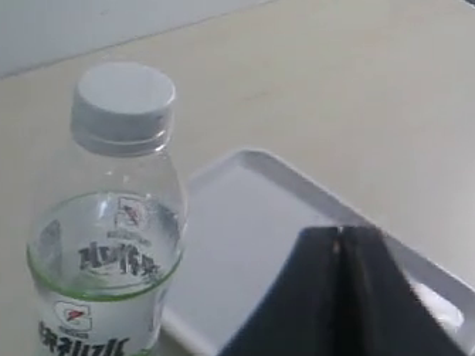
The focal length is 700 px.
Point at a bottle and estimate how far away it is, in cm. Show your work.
Position in the image: (98, 324)
Opposite edges: (26, 255), (177, 269)
Size in the image = √((177 - 26)² + (269 - 255)²) = 152 px
True size ≈ 6.6 cm
Distance from the camera = focal length · true size / size in the image = 700 · 6.6 / 152 = 30.4 cm
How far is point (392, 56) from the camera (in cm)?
84.9
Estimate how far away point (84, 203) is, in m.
0.29
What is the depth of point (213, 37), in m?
0.78
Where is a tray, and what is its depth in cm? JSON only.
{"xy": [244, 238], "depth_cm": 54.1}
